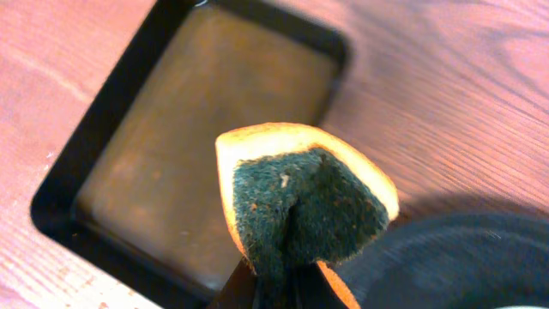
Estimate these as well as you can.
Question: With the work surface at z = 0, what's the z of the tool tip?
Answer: 16.4 cm

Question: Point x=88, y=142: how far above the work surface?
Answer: 2.2 cm

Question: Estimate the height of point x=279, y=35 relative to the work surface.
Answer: 0.0 cm

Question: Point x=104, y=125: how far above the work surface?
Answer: 1.9 cm

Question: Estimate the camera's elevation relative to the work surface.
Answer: 26.3 cm

